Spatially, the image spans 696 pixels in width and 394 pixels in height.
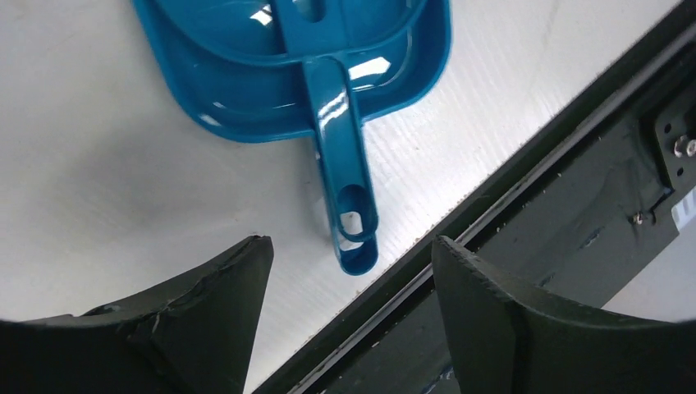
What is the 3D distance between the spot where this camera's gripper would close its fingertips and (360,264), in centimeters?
2.9

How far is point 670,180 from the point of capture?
25.7 cm

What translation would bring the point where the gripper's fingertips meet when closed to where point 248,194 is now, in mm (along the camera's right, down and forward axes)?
(-50, -22, 18)

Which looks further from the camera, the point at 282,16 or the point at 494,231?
the point at 494,231

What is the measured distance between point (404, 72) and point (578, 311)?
0.117 meters

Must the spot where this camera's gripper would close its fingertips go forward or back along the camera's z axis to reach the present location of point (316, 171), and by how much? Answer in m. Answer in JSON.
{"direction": "forward", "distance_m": 0.025}

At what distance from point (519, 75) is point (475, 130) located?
0.038 meters

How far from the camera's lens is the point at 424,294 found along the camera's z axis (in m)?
0.229

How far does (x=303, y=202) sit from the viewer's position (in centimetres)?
17.7

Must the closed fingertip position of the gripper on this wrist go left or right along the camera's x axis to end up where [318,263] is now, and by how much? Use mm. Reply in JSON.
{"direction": "left", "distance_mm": 20}

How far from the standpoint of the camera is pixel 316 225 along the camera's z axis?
0.601 ft

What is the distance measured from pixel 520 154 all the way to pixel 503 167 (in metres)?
0.014

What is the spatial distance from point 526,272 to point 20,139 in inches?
10.98

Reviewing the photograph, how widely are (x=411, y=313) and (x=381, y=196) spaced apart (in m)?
0.086

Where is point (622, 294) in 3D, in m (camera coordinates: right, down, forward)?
(0.211, 0.074, 0.287)

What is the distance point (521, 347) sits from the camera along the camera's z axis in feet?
0.235

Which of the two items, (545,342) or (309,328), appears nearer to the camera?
(545,342)

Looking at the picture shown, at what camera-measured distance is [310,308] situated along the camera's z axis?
0.647ft

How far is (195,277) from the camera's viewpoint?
97mm

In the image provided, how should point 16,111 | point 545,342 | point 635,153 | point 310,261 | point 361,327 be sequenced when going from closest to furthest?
point 545,342 → point 16,111 → point 310,261 → point 361,327 → point 635,153

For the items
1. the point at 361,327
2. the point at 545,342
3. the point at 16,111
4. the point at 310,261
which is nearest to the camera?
the point at 545,342

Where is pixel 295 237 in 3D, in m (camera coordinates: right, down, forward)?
(-0.032, 0.018, 0.182)

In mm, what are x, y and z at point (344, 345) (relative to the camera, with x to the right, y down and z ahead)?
(-9, 88, 219)

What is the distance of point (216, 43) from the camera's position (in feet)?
0.422

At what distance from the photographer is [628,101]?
0.764 feet

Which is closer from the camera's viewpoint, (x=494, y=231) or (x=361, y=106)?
(x=361, y=106)

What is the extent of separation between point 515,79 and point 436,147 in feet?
0.189
